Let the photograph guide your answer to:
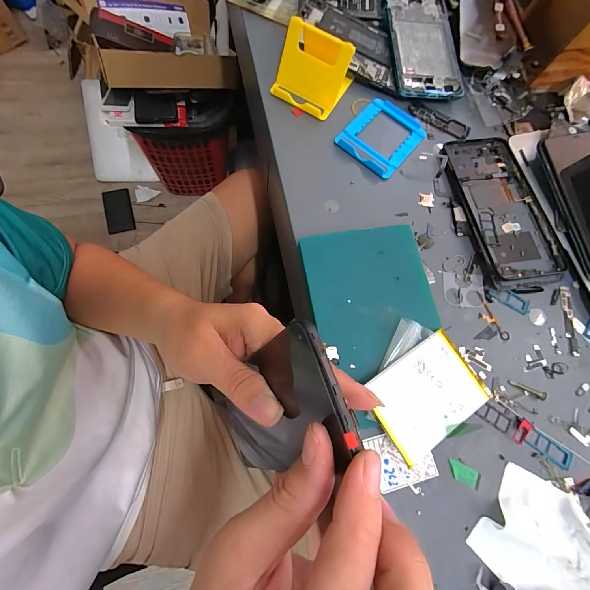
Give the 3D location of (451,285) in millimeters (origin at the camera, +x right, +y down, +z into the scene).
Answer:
(148, -9, 296)

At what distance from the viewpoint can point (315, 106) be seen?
12.82 inches

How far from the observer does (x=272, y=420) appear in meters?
0.17

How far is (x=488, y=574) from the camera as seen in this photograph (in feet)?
0.77

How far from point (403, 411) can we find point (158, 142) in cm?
88.2

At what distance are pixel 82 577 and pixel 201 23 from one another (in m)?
1.11

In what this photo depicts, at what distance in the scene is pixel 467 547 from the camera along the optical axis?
237 millimetres

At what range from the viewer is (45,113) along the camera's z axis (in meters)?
1.11

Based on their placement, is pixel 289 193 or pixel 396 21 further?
pixel 396 21

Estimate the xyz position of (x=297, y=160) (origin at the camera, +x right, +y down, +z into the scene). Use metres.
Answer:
(0.002, -0.144, 0.325)

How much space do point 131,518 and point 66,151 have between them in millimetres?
1241

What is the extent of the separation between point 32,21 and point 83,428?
185.2cm

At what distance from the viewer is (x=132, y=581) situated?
0.76m

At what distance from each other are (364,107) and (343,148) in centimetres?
6.4

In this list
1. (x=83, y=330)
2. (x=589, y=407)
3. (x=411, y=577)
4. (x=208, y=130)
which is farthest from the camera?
(x=208, y=130)

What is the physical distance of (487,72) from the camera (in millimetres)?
354

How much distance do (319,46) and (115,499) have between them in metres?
0.49

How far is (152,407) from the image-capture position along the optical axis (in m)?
0.37

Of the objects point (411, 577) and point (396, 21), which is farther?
point (396, 21)

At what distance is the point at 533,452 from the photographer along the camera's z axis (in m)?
0.26

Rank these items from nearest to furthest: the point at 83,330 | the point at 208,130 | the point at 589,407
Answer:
the point at 589,407, the point at 83,330, the point at 208,130

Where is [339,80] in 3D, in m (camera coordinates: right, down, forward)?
(0.045, -0.223, 0.316)

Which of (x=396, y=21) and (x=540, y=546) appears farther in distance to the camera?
(x=396, y=21)
